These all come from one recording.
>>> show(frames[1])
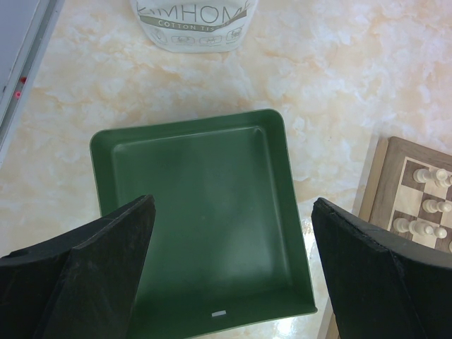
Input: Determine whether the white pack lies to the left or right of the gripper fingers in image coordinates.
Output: left
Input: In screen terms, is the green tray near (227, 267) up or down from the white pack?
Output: down
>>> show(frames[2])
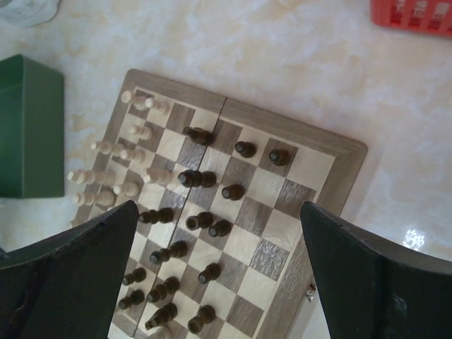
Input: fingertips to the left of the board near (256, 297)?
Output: yes
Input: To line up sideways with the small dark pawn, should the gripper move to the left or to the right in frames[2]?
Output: left
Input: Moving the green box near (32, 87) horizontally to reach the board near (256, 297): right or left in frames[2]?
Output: right
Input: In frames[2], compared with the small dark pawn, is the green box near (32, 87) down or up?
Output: up
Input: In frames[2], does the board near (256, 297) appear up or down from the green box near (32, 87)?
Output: down
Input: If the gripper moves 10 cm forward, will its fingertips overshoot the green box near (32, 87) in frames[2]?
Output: no
